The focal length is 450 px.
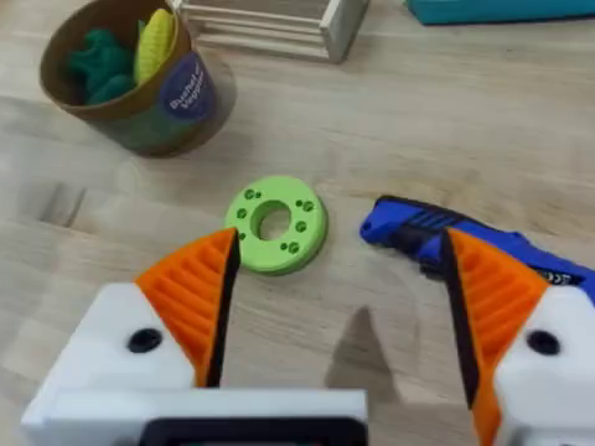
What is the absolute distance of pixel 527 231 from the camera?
1.133 feet

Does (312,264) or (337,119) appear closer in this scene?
(312,264)

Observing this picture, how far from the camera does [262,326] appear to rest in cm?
38.0

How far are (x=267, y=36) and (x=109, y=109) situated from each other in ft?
0.61

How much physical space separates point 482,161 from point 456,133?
1.45 inches

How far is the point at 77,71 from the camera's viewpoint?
0.45 meters

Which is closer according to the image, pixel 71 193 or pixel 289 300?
pixel 289 300

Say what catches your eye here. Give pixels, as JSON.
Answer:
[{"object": "blue screwdriver", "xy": [552, 268]}]

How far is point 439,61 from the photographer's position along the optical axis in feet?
1.41

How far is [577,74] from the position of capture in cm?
38.3

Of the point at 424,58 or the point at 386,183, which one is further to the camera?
the point at 424,58

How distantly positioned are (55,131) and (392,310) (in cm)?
43.4

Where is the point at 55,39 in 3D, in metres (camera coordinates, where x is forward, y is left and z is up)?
(0.443, 0.227, 0.174)

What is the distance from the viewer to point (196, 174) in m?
0.46

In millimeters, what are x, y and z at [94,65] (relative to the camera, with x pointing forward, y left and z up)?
(444, 191, 151)

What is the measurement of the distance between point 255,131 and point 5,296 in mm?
294

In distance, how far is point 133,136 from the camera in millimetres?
435

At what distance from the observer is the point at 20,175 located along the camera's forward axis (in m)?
0.53
